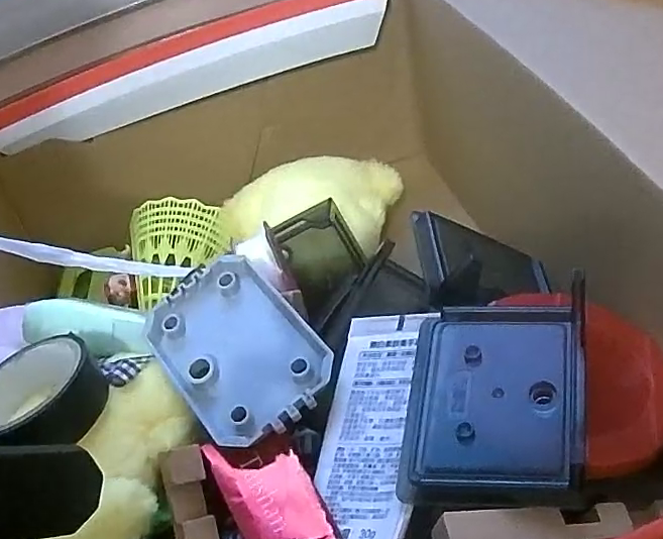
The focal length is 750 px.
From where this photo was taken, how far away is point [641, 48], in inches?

Roughly 12.1 in

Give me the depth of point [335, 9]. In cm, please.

Roughly 37.9 cm

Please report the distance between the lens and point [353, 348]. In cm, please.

Roughly 23.9 cm

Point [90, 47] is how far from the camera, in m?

Roughly 0.476 m

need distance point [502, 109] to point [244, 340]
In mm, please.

Roughly 145 mm

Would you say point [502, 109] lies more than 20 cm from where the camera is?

Yes

